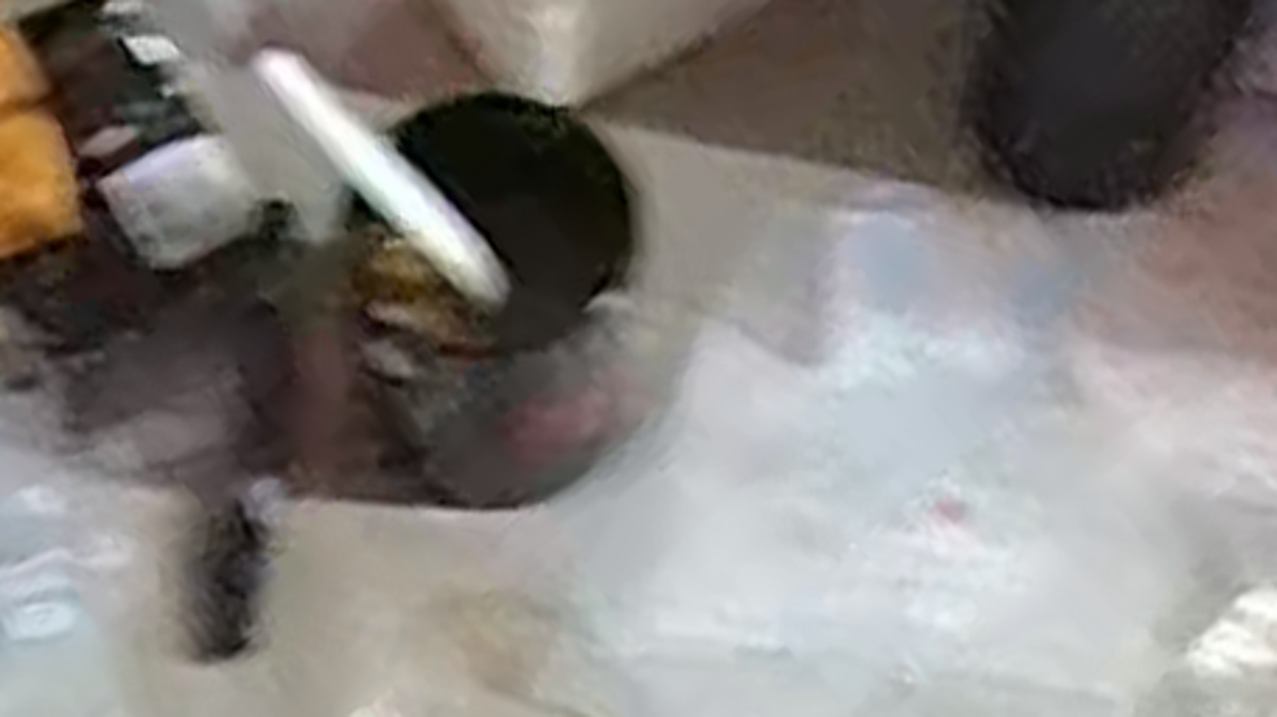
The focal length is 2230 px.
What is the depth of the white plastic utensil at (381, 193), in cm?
60.7
